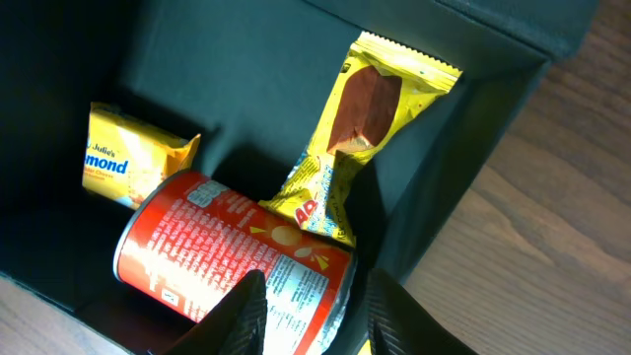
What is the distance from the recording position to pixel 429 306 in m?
0.197

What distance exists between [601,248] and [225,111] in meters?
0.225

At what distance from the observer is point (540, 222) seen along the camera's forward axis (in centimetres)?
17.6

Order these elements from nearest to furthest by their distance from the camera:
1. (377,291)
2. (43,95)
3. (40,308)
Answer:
(377,291) → (43,95) → (40,308)

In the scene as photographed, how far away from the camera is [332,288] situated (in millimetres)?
140

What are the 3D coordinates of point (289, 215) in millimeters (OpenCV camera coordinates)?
(-12, 20, 161)

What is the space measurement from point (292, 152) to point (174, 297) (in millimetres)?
97

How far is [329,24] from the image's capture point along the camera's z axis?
17.2 cm

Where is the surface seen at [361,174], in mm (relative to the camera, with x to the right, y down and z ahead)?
(28, -1, 184)

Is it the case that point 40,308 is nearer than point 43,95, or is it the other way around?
point 43,95

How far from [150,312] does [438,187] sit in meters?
0.154

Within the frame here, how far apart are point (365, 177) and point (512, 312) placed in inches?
4.70

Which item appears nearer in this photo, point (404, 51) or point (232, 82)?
point (404, 51)

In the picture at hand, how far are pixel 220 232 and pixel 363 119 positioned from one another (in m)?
0.082

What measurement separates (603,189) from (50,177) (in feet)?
1.019

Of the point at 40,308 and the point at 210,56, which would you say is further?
the point at 40,308

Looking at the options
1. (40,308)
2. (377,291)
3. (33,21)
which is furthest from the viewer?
(40,308)

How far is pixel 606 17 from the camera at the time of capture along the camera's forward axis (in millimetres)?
153

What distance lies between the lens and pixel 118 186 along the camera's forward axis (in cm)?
18.6

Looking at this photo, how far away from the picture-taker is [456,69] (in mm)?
144

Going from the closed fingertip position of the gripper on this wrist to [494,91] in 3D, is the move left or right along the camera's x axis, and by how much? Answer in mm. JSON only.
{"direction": "right", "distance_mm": 69}

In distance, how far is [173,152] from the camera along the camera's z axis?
176 millimetres

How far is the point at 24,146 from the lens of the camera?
16.4 centimetres

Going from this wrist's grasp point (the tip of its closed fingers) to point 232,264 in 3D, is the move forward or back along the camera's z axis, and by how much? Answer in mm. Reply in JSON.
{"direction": "forward", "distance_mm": 44}

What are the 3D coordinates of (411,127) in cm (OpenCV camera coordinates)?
(5.4, -2.6, 17.4)

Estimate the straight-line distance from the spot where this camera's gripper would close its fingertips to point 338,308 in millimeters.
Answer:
48

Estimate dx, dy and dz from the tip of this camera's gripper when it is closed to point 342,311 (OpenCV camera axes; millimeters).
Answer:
(13, 23, 42)
